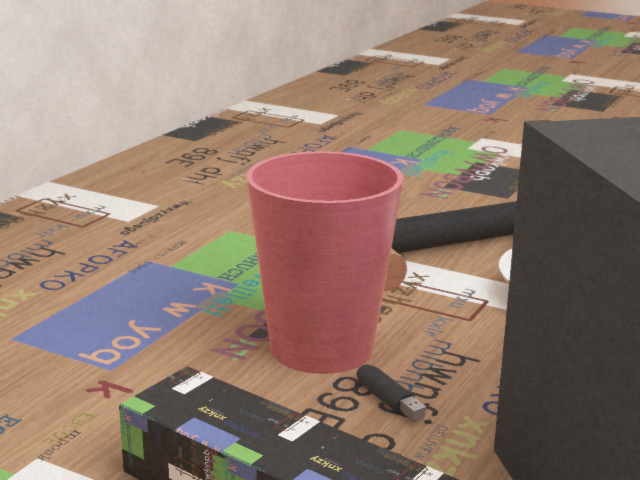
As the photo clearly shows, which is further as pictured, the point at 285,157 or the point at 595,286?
the point at 285,157

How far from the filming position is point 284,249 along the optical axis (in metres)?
0.552

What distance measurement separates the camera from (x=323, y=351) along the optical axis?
1.894 ft

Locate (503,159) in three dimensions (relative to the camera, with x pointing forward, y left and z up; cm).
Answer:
(95.0, -16.8, 7.4)

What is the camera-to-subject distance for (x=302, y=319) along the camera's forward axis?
22.40 inches

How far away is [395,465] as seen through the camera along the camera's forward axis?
43.8cm

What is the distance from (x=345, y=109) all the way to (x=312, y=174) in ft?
1.644

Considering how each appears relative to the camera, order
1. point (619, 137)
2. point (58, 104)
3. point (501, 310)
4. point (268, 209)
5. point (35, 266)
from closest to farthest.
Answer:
point (619, 137), point (268, 209), point (501, 310), point (35, 266), point (58, 104)

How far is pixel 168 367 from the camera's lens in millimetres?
589

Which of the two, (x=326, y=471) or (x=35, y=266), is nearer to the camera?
(x=326, y=471)

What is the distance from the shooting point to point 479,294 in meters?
0.684

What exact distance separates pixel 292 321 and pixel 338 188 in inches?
3.52

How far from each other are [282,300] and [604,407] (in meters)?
0.219

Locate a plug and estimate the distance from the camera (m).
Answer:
[390,392], 0.547 m

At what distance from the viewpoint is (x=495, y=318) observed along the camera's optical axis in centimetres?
65.2

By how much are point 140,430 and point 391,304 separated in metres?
0.235

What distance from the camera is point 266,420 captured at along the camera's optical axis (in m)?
0.469

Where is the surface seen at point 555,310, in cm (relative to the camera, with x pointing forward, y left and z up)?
(43.3, -9.8, -2.9)
